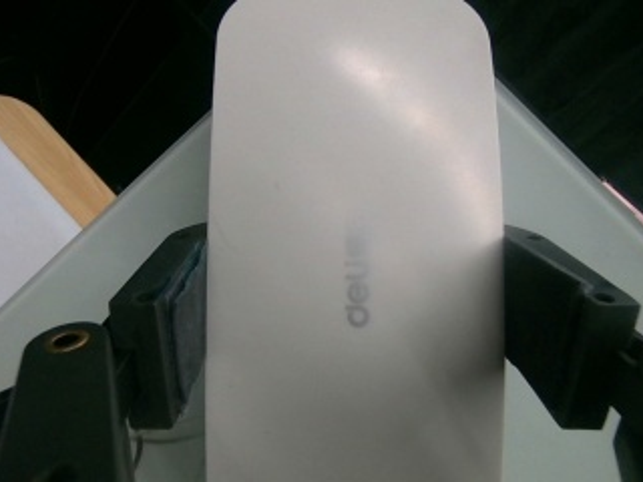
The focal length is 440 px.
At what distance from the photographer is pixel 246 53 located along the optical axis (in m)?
0.091

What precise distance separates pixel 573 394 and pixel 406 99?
6.3 centimetres

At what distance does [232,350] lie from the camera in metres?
0.088

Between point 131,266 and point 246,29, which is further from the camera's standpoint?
point 131,266

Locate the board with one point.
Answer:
(559, 211)

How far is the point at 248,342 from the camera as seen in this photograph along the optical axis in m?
0.087

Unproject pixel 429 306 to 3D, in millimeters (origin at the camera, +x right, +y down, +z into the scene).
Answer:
(21, 13, 88)

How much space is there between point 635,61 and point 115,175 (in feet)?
5.876

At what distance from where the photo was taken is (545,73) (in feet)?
5.263

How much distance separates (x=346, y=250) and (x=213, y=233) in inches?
1.06

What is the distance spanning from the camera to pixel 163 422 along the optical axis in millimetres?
72

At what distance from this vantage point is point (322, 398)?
8.7 centimetres

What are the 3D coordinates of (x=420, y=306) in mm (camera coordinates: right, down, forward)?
(20, 13, 88)

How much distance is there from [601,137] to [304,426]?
6.221ft

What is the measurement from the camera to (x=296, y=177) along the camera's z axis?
89 millimetres

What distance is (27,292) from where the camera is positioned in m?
0.120

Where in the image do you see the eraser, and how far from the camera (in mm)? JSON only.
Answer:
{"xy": [354, 250], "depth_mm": 88}

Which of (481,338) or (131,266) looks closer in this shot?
(481,338)
